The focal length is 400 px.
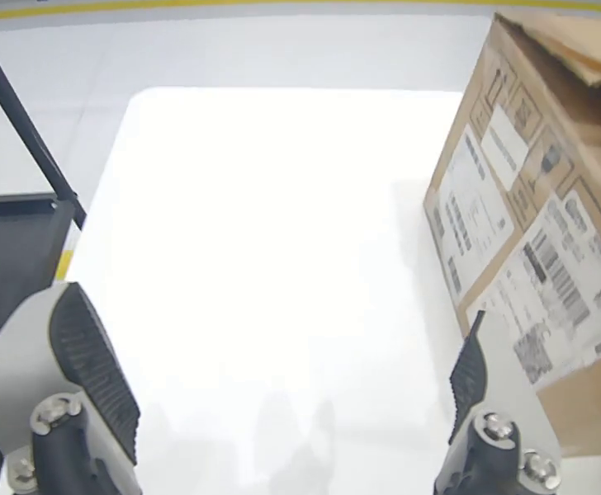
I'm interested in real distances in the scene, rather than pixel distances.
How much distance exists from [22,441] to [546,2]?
2.825 meters

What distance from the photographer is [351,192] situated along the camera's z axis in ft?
1.274

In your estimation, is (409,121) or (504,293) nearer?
(504,293)

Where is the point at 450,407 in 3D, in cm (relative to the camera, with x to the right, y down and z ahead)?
(10.6, 11.3, 27.1)

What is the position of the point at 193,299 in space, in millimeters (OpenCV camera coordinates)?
(-87, 43, 316)

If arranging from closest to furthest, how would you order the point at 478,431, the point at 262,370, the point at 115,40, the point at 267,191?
the point at 478,431, the point at 262,370, the point at 267,191, the point at 115,40

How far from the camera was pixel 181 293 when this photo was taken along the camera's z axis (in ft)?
1.050

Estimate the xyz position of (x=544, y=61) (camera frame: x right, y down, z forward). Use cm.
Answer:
(13.6, -10.4, 23.4)

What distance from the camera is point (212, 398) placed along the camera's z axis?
26.7 cm

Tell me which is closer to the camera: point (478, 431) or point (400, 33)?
point (478, 431)

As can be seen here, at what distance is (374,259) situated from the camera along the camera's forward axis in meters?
0.345

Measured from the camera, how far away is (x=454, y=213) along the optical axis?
324 millimetres

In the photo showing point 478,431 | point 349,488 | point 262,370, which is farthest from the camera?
point 262,370

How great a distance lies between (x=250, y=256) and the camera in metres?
0.342

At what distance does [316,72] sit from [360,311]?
5.238 ft

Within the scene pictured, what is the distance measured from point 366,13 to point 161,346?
2154 millimetres

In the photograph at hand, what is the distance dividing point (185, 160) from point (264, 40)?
66.09 inches

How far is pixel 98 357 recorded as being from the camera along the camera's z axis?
9.9cm

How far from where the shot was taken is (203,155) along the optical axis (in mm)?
421

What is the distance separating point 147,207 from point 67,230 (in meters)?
0.347

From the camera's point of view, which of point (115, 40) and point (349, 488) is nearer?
point (349, 488)

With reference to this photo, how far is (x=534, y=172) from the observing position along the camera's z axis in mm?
226

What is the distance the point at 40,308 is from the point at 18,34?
2432 millimetres
